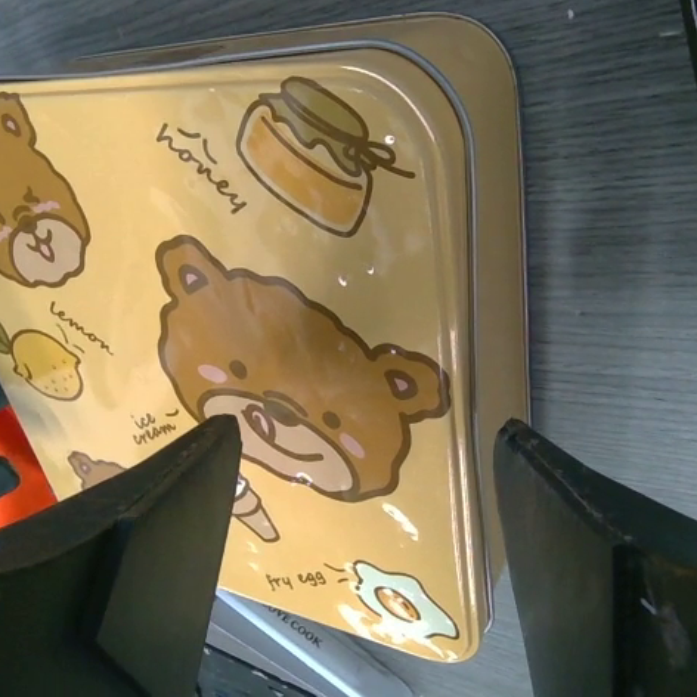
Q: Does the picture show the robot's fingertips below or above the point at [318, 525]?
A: above
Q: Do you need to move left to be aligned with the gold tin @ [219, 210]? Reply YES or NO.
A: YES
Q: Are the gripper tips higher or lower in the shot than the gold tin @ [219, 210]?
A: lower
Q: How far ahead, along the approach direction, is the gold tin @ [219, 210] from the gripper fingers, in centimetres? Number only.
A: 3.6
